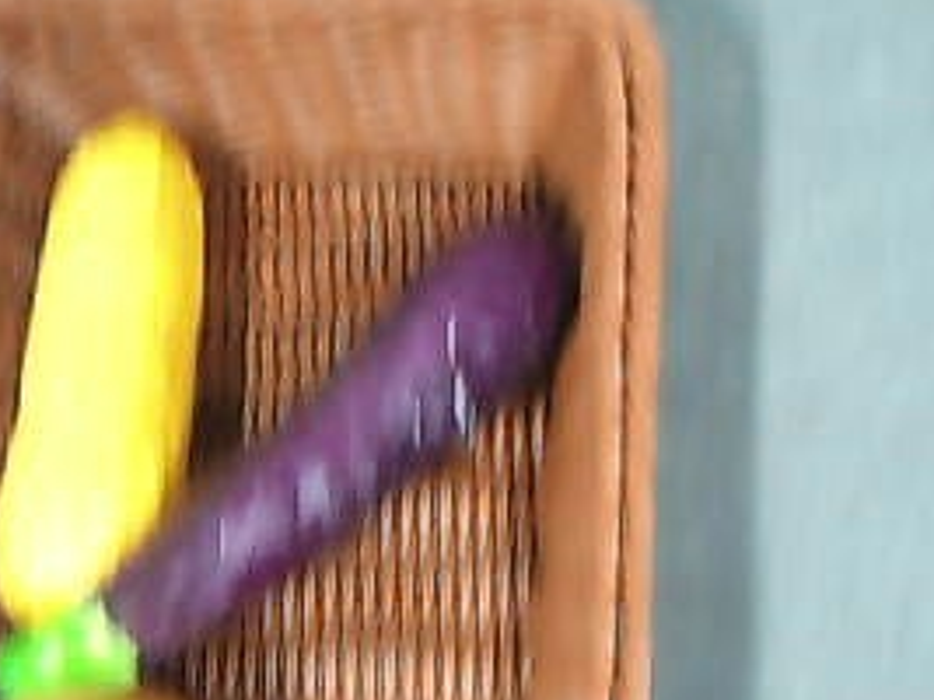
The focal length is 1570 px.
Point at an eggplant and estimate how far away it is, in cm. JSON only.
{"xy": [473, 334], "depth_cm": 38.1}
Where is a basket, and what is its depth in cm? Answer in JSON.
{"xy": [428, 698], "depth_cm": 40.9}
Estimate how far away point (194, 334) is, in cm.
40.4
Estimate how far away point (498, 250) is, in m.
0.388
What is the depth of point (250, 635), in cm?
41.3
